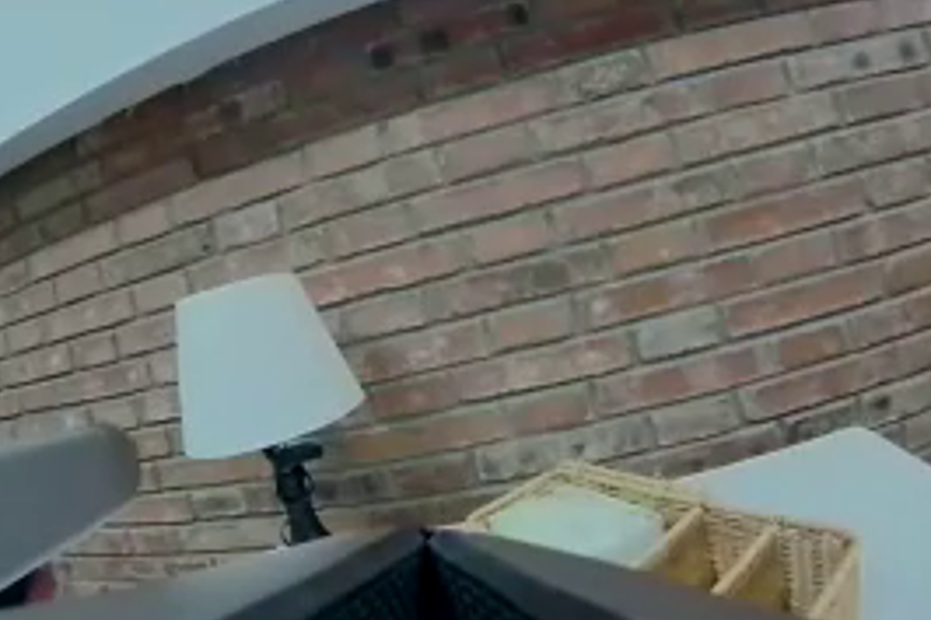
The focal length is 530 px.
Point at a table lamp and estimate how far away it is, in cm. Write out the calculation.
Pixel: (260, 369)
Edges: (184, 414), (359, 403)
Apparent size = sqrt((359 - 184)**2 + (414 - 403)**2) = 175 px
True size ~ 18.8 cm
Distance = focal length * true size / apparent size = 530 * 18.8 / 175 = 56.9 cm
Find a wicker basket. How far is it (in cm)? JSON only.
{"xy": [768, 562], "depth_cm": 30.7}
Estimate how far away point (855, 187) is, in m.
0.60
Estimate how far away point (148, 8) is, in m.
0.61
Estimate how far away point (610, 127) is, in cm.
65.7
